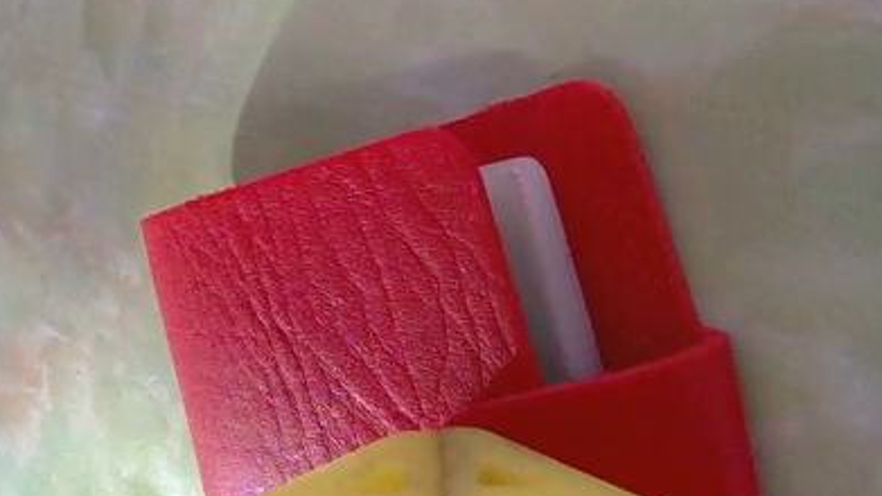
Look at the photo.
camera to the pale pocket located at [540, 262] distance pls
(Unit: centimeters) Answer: 9.6cm
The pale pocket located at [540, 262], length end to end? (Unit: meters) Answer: 0.025m
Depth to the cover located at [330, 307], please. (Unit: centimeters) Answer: 10.9cm
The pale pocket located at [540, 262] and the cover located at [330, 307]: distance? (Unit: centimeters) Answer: 2.9cm
